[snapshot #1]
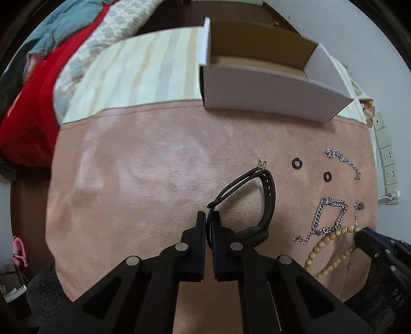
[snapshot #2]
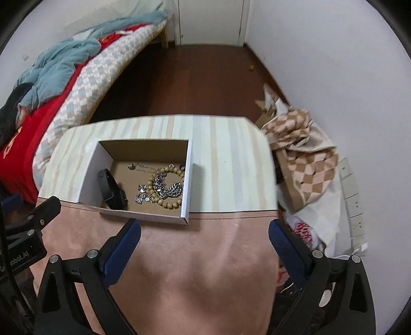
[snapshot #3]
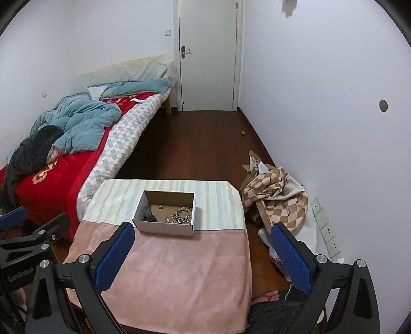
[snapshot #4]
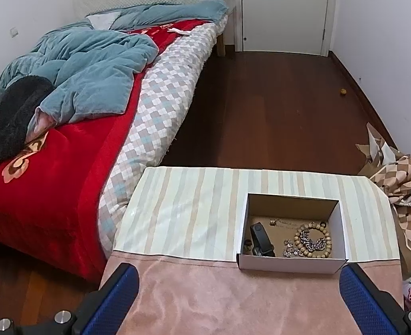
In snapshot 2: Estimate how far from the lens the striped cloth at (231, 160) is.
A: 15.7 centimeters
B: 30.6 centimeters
B

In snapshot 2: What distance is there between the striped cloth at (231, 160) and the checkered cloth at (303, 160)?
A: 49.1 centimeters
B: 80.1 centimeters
A

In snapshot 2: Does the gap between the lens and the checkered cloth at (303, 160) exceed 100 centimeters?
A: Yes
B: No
B

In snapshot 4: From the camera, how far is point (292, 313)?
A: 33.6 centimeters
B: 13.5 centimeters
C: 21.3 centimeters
A

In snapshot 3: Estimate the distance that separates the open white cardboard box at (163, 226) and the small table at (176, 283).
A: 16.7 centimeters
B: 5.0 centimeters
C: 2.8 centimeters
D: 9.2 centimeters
A

